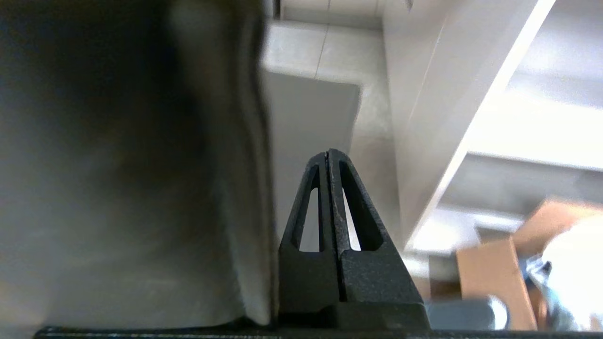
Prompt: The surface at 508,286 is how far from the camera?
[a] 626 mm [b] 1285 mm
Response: [a]

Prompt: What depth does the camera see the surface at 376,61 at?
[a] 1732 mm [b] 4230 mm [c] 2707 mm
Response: [a]

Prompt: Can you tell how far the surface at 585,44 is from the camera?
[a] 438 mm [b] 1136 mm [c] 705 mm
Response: [c]

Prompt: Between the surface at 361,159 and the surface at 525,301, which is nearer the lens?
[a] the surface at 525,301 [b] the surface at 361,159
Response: [a]

